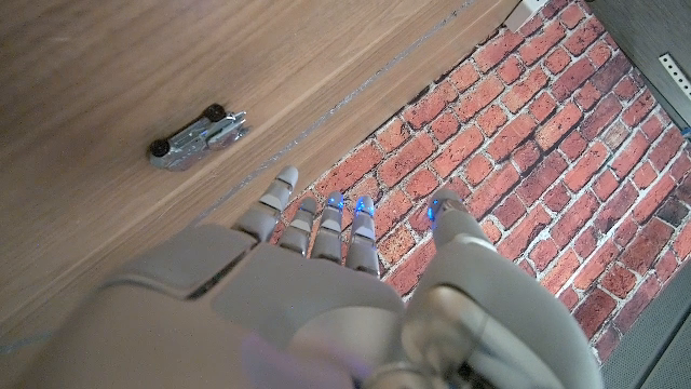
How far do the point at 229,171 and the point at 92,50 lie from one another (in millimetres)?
168

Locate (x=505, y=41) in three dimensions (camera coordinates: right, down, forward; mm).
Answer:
(467, -446, 719)

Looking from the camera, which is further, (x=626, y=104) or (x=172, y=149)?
(x=626, y=104)

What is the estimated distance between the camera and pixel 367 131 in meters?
0.574

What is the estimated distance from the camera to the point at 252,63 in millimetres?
178

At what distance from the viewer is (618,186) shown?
703 millimetres

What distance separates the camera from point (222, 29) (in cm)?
14.4

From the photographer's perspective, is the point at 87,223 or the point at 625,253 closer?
the point at 87,223

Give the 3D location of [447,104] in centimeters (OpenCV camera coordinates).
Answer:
(27.2, -25.3, 66.8)

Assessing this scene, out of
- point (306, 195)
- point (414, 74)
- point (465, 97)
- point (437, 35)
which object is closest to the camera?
point (437, 35)

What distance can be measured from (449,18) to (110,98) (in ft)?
1.449

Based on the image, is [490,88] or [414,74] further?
[490,88]

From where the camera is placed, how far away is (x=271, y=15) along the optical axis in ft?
0.521

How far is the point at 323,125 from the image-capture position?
363mm

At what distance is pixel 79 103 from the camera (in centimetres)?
12.2

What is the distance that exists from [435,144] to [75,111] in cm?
64.9

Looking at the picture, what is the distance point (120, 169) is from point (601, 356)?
3.241ft

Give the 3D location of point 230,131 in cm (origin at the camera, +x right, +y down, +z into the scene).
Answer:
(-9.4, -5.2, 18.9)

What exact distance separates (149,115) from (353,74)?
221 millimetres

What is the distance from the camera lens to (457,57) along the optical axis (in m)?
0.635

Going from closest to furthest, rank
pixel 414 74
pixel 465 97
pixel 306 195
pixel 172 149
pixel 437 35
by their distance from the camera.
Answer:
pixel 172 149 → pixel 437 35 → pixel 414 74 → pixel 306 195 → pixel 465 97

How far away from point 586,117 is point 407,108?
55.5cm

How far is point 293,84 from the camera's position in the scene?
0.762ft
